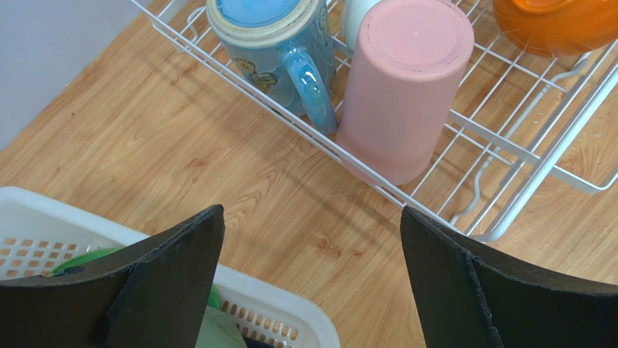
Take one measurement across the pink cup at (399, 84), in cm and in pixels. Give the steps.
Real span ≈ 6.4 cm
Edge pixels: (351, 66), (451, 104)
Span in pixels = √((451 − 351)² + (104 − 66)²) = 107 px
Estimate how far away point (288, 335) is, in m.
0.302
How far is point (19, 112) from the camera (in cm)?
41.6
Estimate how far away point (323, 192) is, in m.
0.337
